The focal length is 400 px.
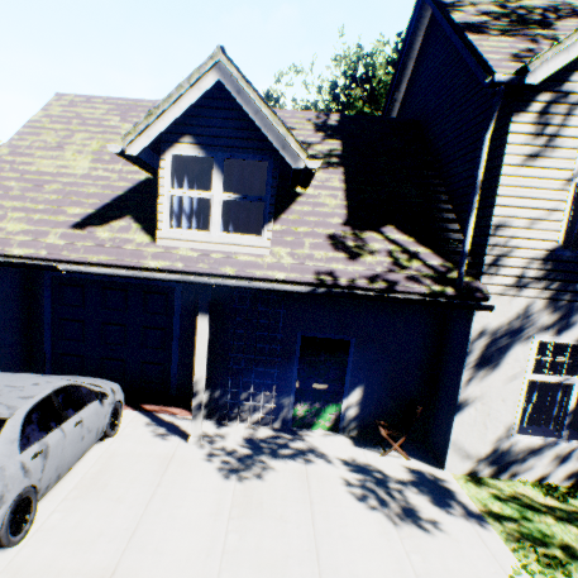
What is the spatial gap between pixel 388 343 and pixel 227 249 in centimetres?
404

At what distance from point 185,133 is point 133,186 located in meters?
2.20

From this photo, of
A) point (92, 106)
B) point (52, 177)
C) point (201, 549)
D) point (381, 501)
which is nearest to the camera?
point (201, 549)

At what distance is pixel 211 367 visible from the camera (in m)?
8.82

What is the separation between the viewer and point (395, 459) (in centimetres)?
812

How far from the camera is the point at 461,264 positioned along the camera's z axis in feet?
24.3

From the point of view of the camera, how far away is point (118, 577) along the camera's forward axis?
4319 millimetres

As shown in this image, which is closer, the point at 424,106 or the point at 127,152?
the point at 127,152

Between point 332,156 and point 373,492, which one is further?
point 332,156

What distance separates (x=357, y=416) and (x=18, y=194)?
8.74 m

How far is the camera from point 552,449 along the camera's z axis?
25.9 ft

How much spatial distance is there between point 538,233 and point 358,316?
3454mm

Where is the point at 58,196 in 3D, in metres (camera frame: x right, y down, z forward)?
(-4.86, -1.93, 8.32)

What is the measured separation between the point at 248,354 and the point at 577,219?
661 cm

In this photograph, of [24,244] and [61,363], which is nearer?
[24,244]

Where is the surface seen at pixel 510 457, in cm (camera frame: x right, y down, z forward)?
(421, 325, 789)

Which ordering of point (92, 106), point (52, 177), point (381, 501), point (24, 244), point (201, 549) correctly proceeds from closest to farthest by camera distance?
1. point (201, 549)
2. point (381, 501)
3. point (24, 244)
4. point (52, 177)
5. point (92, 106)

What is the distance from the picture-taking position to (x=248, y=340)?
8.79 m

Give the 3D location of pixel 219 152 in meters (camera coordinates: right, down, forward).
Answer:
(-1.27, -2.41, 7.39)

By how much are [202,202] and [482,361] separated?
5965mm

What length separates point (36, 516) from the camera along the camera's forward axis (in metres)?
5.10

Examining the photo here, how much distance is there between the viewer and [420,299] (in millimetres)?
7098

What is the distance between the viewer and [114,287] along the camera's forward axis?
9877mm
